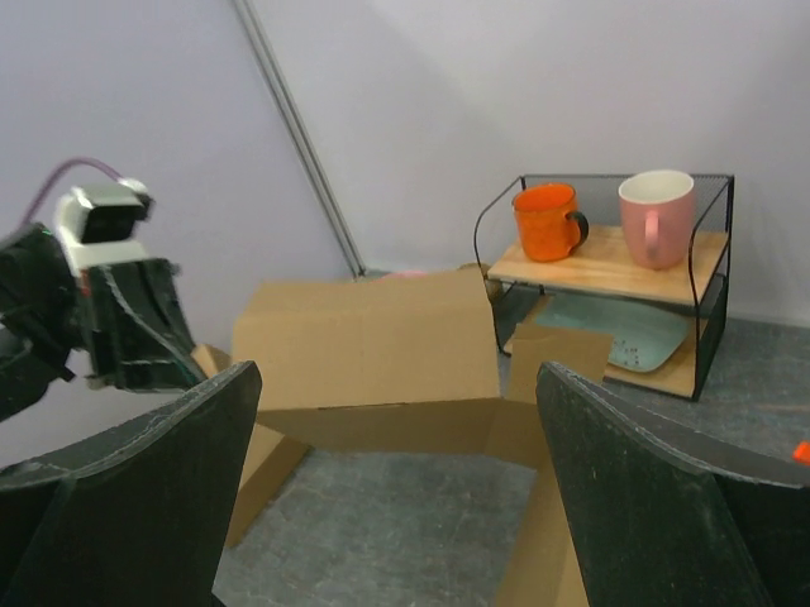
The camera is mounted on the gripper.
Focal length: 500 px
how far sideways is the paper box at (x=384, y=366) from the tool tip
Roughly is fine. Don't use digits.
One centimetre left.

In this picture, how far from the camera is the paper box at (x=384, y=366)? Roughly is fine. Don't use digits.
Thirty-two centimetres.

